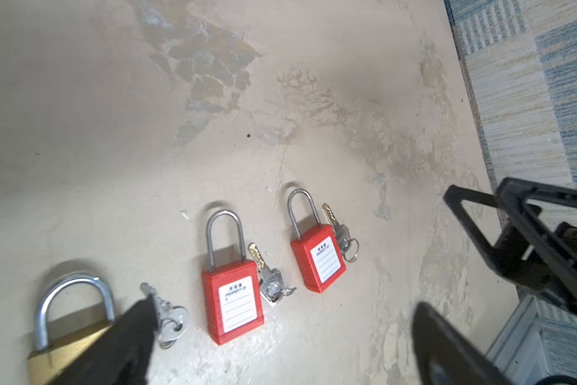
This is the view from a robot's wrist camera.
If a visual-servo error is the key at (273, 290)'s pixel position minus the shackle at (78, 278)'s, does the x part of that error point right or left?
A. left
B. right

B

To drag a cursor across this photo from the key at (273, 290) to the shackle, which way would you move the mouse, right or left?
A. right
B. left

B

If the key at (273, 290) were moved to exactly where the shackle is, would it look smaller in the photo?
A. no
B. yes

A

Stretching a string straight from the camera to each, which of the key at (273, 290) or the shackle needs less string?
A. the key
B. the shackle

B

